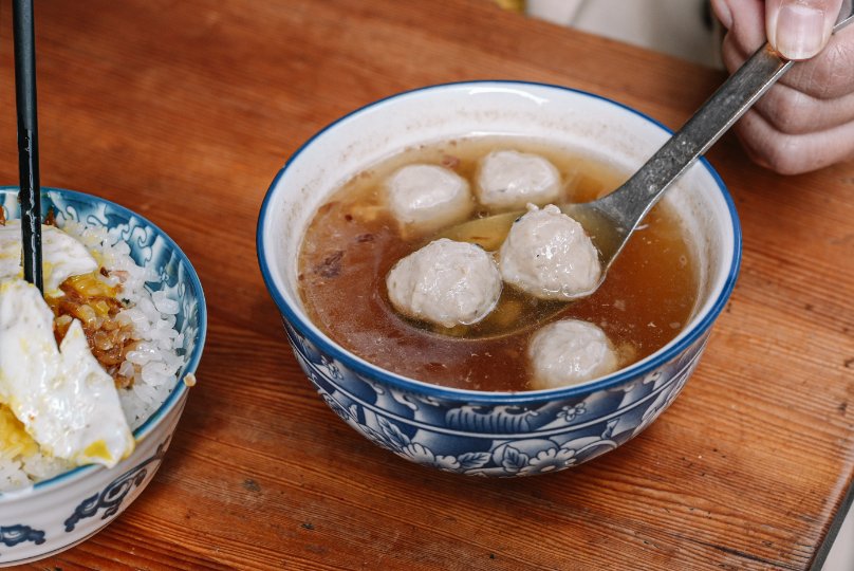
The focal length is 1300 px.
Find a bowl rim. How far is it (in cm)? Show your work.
Position in the image: (493, 397)
Edge pixels: (260, 265), (729, 291)
Apparent span = √((729 − 260)² + (291 − 265)²) = 470 px
Actual span ≈ 13.3 cm
Depth = focal length × actual span ÷ apparent span = 1300 × 13.3 ÷ 470 = 36.8 cm
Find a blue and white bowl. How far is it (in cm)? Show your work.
Position in the image: (468, 411)
Edge pixels: (261, 208), (701, 352)
Apparent span = √((701 − 261)² + (352 − 208)²) = 463 px
Actual span ≈ 14.0 cm
Depth = focal length × actual span ÷ apparent span = 1300 × 14.0 ÷ 463 = 39.3 cm
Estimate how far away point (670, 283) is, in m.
0.435
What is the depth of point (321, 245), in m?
0.459
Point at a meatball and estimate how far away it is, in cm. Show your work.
Position in the image: (445, 283)
Edge pixels: (386, 286), (500, 281)
Apparent span = √((500 − 386)² + (286 − 281)²) = 114 px
Actual span ≈ 3.7 cm
Depth = focal length × actual span ÷ apparent span = 1300 × 3.7 ÷ 114 = 42.2 cm
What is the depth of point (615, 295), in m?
0.436
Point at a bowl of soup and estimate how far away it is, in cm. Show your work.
Position in the image: (468, 297)
Edge pixels: (257, 238), (718, 310)
Apparent span = √((718 − 257)² + (310 − 238)²) = 467 px
Actual span ≈ 15.4 cm
Depth = focal length × actual span ÷ apparent span = 1300 × 15.4 ÷ 467 = 42.9 cm
